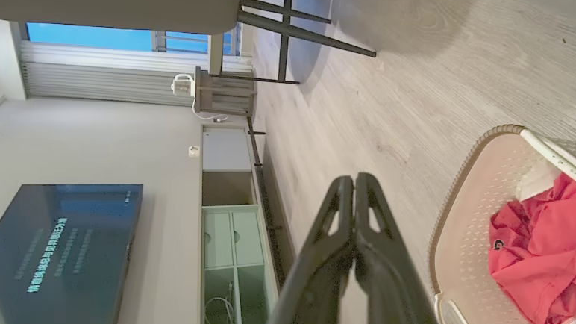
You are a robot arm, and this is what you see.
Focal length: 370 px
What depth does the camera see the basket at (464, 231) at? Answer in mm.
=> 527 millimeters
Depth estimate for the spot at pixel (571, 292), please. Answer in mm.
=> 383 millimeters
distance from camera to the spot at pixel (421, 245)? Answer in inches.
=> 32.6 inches
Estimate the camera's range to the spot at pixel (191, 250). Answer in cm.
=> 241.1 centimeters
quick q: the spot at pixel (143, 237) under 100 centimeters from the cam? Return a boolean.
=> false
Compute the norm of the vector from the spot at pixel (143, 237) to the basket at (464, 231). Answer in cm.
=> 230.4 centimeters
